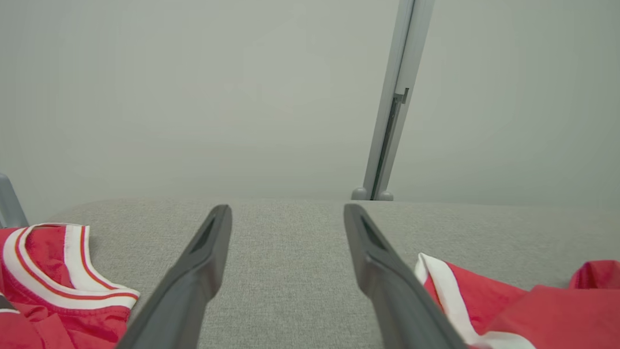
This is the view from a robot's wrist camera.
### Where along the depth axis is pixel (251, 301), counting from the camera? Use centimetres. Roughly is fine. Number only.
24

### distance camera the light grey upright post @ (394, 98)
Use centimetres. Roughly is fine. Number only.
70

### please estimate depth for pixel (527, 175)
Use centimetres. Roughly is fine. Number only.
78

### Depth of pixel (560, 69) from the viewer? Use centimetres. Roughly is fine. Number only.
67

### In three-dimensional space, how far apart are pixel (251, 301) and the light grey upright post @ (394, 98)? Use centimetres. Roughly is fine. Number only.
60

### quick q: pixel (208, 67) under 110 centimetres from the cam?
yep

